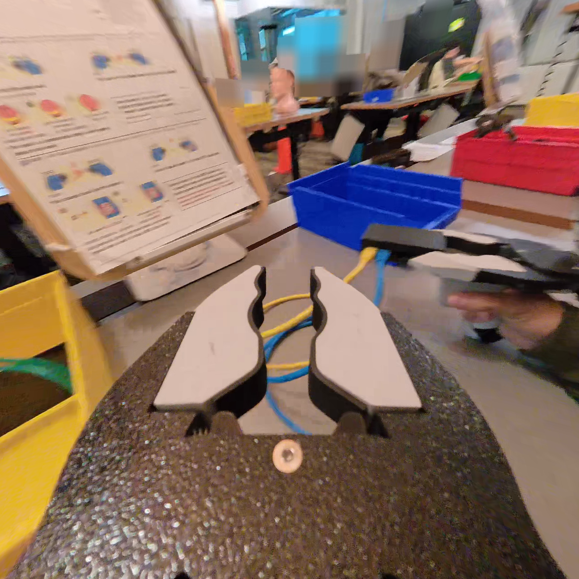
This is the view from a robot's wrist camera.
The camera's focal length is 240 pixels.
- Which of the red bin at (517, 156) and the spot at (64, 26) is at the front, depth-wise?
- The spot at (64, 26).
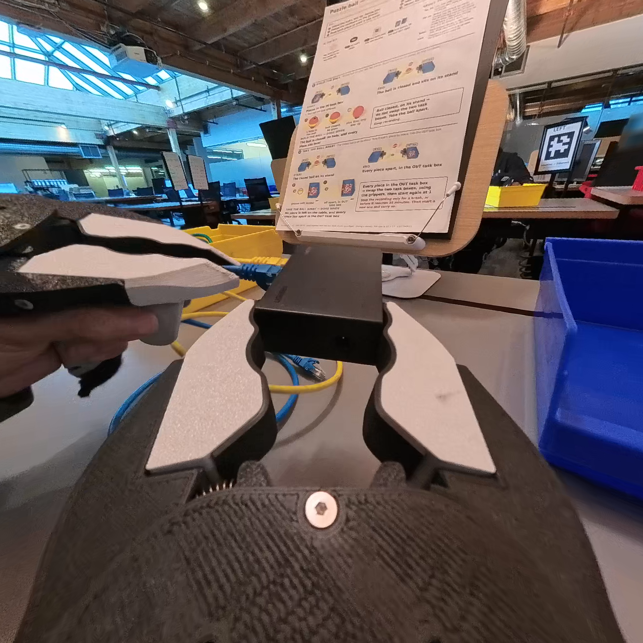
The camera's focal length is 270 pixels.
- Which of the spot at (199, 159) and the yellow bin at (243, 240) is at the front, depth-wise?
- The yellow bin at (243, 240).
